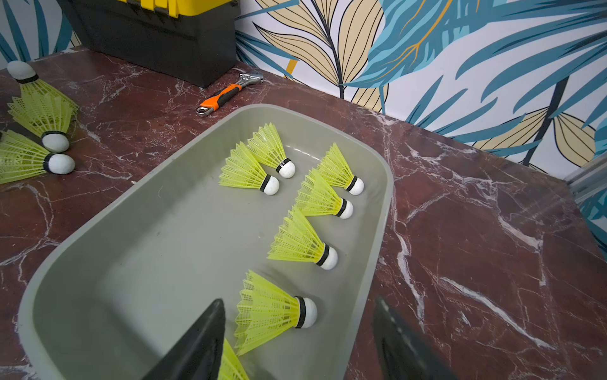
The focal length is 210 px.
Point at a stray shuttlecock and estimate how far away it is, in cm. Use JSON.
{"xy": [298, 244], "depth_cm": 23.5}
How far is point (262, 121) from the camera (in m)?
0.361
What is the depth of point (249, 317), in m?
0.223
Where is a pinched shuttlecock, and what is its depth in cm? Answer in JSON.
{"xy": [243, 173], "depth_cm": 29.3}
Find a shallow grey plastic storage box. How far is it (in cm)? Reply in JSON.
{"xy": [165, 252], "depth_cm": 25.1}
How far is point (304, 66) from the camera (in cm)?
54.1
